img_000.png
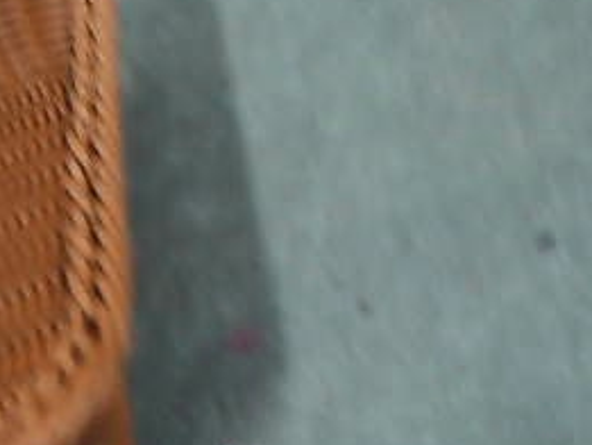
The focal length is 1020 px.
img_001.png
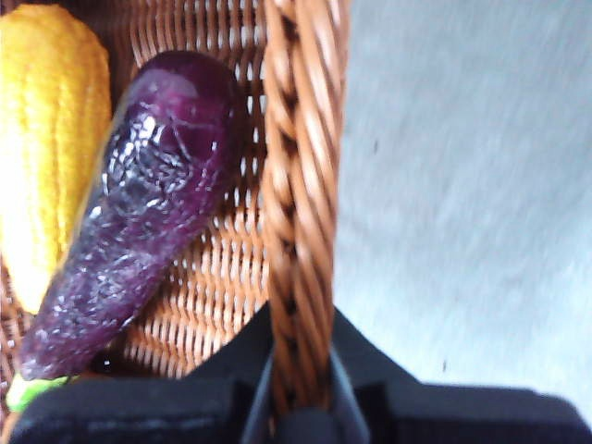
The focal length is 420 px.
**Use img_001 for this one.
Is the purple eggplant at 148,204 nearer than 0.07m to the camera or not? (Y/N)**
N

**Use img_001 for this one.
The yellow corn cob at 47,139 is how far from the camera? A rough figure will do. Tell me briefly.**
Close to 0.18m.

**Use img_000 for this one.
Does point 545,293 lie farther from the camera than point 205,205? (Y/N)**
N

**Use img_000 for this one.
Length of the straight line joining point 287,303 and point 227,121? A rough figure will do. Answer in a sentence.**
It comes to 0.11m.

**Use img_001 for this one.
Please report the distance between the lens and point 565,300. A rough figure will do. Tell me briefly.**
Close to 0.28m.

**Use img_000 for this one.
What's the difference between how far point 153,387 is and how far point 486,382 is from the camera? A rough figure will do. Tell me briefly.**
0.04m behind.

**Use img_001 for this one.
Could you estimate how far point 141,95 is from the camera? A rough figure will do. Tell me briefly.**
0.14m from the camera.

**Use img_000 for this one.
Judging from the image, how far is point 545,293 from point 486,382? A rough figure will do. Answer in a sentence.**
They're about 0.03m apart.

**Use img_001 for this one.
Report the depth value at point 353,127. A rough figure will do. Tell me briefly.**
Approximately 0.31m.

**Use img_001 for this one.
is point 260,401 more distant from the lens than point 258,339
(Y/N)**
N

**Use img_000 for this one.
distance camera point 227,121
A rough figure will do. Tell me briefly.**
0.39m or so.

